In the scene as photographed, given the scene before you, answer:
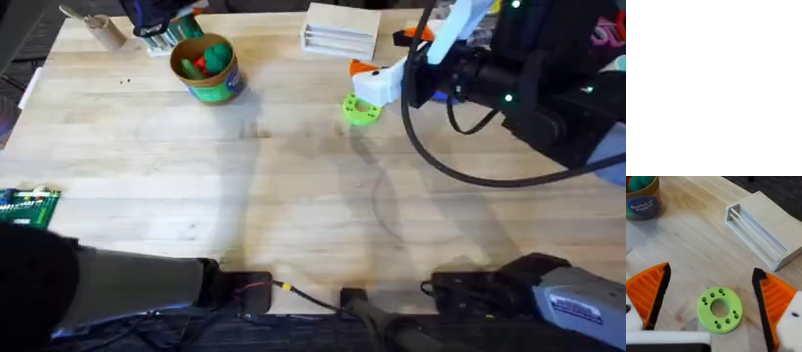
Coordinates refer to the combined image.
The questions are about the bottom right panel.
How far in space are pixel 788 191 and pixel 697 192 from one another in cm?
167.1

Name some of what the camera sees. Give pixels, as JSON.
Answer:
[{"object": "flat green ring", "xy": [719, 309]}]

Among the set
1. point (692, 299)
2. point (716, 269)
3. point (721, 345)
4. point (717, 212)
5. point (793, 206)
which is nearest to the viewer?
point (721, 345)

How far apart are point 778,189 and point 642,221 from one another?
5.862ft

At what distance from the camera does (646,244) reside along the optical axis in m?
0.45

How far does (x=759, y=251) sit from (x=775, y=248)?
0.04 meters

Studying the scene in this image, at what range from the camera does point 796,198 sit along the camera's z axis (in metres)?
1.86

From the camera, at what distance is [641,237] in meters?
0.46

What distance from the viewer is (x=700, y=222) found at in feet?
1.61

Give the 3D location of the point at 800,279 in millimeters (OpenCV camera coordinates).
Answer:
(191, 33, 423)

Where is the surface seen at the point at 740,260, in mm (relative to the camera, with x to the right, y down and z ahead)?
(62, -9, 439)

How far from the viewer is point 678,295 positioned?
0.39 meters

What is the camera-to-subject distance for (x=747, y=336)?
355 millimetres

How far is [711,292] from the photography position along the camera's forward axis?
0.37 metres

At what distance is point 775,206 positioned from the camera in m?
0.46

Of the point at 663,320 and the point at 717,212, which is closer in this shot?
the point at 663,320

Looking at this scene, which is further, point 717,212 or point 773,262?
point 717,212

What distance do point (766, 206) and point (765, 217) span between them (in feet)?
0.12
